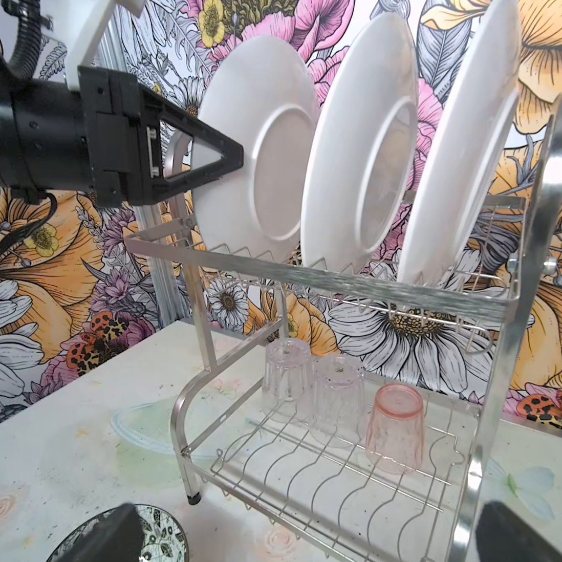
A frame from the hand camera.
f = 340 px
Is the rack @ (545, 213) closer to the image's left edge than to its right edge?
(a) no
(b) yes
(a) no
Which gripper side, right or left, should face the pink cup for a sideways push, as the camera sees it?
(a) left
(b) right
(b) right
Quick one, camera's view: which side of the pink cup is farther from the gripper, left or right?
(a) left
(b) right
(b) right
